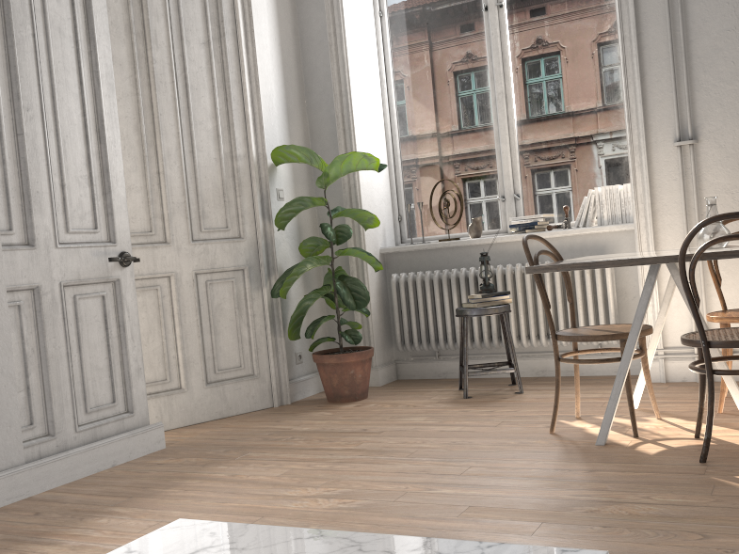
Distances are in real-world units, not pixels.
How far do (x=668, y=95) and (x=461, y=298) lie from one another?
5.83 feet

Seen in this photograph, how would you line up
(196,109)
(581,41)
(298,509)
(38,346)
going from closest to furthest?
(298,509) < (38,346) < (196,109) < (581,41)

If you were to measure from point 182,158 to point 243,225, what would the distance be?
0.55m

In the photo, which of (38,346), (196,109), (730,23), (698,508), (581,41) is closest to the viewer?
(698,508)

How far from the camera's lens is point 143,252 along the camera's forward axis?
4.76 metres

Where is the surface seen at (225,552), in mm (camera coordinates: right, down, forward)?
(-248, 475, 1440)

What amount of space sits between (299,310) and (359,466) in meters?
1.84

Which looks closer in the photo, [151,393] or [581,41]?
[151,393]

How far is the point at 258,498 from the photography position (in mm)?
3204

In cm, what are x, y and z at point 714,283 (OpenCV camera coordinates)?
(175, 3, 420)

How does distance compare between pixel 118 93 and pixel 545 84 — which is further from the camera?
pixel 545 84

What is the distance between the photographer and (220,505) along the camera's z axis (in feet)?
10.3

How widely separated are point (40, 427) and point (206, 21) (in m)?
2.65

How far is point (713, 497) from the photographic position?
268 cm

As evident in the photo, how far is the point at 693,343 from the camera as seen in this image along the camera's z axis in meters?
3.16

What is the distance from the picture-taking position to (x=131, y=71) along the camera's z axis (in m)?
4.78

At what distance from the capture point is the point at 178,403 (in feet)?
15.9

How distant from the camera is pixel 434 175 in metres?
5.96

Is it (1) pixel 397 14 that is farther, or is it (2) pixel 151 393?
(1) pixel 397 14

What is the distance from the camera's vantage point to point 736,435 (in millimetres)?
3443

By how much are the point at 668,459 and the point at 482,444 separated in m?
0.84

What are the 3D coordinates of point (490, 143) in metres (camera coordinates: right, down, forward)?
(0.84, -0.92, 5.75)

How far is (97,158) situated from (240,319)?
56.0 inches
